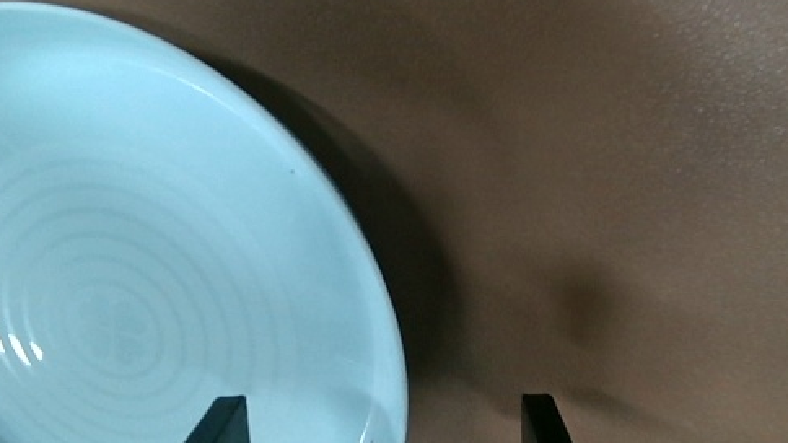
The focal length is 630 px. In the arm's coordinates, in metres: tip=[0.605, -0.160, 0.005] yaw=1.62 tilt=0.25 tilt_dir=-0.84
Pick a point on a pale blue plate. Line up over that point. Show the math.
Pale blue plate: pixel (131, 253)
Spot straight below the gripper: (384, 419)
Offset right in the image ~ -0.072 m
Offset up in the image ~ 0.039 m
Image right, in the arm's axes = (cos(yaw), sin(yaw)) = (cos(1.62), sin(1.62)) = (-0.049, 0.999)
Image up, in the arm's axes = (-sin(yaw), cos(yaw)) = (-0.999, -0.049)
Move = offset right * image right + offset up * image up = -0.072 * (-0.049, 0.999) + 0.039 * (-0.999, -0.049) = (-0.035, -0.074) m
Goal = tip + move = (0.605, -0.160) + (-0.035, -0.074) = (0.570, -0.234) m
Length of the move = sqrt((-0.035)**2 + (-0.074)**2) = 0.082 m
Lined up already (within 0.02 m)? 0.082 >= 0.02, so no
